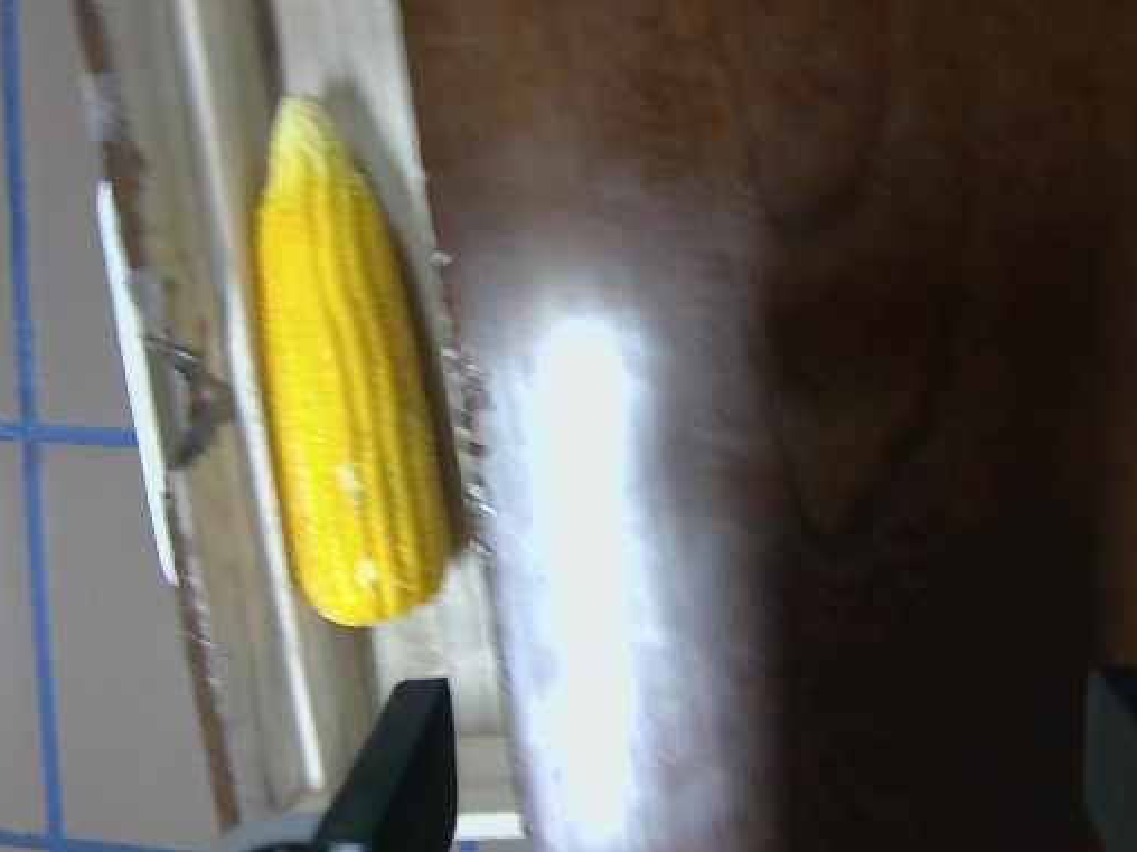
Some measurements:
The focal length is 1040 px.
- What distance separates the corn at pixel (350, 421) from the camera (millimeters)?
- About 342 millimeters.
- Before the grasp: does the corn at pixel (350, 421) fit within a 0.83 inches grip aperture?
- no
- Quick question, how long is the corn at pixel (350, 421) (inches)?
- 7 inches.
